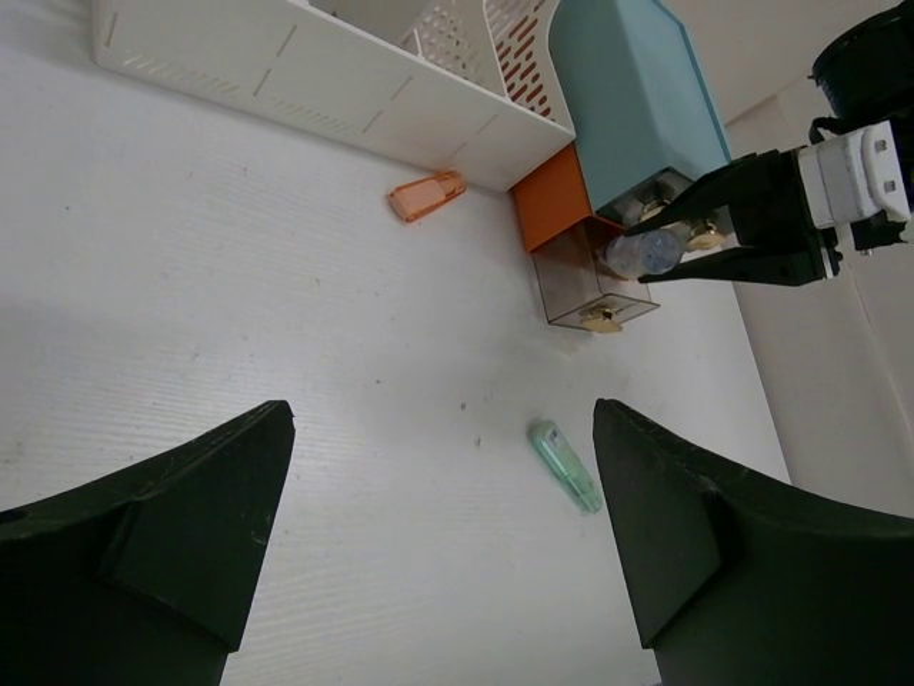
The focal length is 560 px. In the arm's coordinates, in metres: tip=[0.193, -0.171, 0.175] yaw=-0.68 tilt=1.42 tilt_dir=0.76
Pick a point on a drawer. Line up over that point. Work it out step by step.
Drawer: at (573, 293)
Spot straight below the gripper: (221, 514)
Error right in the picture: about 0.238 m
Error up in the picture: about 0.204 m
Picture right, in the arm's axes = (cos(yaw), sin(yaw)) = (cos(-0.68), sin(-0.68)) = (0.778, -0.629)
Picture up, in the arm's axes = (-sin(yaw), cos(yaw)) = (0.629, 0.778)
Move = error right * picture right + error up * picture up = 0.238 * (0.778, -0.629) + 0.204 * (0.629, 0.778) = (0.313, 0.009) m
New position = tip + move = (0.193, -0.171) + (0.313, 0.009) = (0.506, -0.162) m
Length of the move = sqrt(0.313^2 + 0.009^2) = 0.313 m
Lined up before moving (within 0.02 m)? 0.313 >= 0.02, so no
